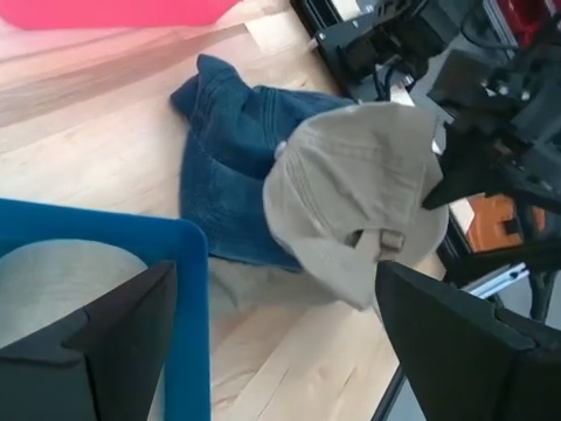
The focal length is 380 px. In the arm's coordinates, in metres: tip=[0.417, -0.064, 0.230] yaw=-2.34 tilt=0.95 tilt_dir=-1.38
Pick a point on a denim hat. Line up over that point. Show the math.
Denim hat: at (242, 152)
Where the gripper would land: (65, 331)
Error right in the picture ≈ 0.104 m
Error up in the picture ≈ 0.154 m
Picture right, in the arm's axes = (cos(yaw), sin(yaw)) = (cos(-2.34), sin(-2.34)) = (-0.696, -0.718)
Picture up, in the arm's axes = (-sin(yaw), cos(yaw)) = (0.718, -0.696)
Move = error right × picture right + error up × picture up = 0.104 × (-0.696, -0.718) + 0.154 × (0.718, -0.696) = (0.038, -0.182) m
Target = tip + move = (0.417, -0.064) + (0.038, -0.182) = (0.455, -0.246) m
Length of the move = √(0.038² + (-0.182)²) = 0.186 m
Already lined up (within 0.02 m)? 0.186 ≥ 0.02, so no
